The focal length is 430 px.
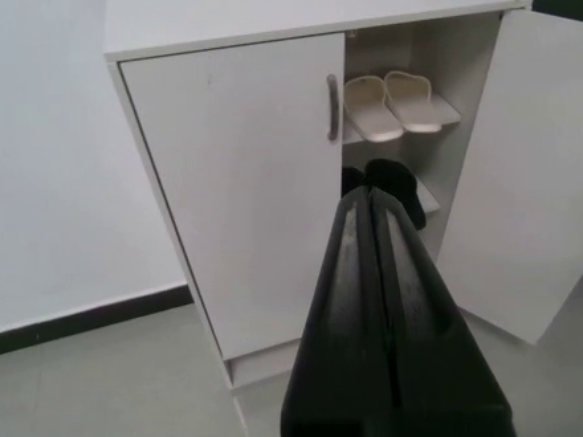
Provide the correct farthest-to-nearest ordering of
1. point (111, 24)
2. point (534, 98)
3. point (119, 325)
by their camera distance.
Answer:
point (119, 325), point (534, 98), point (111, 24)

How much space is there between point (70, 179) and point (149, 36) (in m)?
0.42

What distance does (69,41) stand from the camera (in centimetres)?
60.4

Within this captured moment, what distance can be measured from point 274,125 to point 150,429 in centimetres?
65.6

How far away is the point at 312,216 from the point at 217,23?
0.27 m

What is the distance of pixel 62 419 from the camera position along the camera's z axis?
0.85m

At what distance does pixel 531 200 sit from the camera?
586mm

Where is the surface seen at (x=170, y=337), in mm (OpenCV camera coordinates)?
(-256, 254, 954)

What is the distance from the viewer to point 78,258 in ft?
2.80

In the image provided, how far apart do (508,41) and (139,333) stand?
0.88 m

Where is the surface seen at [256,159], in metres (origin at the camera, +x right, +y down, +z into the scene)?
(-0.038, -0.066, 0.497)

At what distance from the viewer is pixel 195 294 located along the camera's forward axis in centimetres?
61.7

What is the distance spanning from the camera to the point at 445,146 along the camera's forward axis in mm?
689

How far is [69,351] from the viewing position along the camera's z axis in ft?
3.10

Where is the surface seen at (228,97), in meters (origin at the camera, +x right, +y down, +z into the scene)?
(-0.061, -0.120, 0.437)

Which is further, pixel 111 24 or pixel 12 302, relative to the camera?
pixel 12 302

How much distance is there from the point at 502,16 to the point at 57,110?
2.003 ft

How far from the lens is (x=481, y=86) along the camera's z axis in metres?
0.56

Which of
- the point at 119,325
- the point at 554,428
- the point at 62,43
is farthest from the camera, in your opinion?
the point at 119,325

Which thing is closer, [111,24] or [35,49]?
[111,24]

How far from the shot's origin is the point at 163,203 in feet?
1.63

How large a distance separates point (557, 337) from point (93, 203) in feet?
3.21

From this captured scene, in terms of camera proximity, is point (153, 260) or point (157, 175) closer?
point (157, 175)
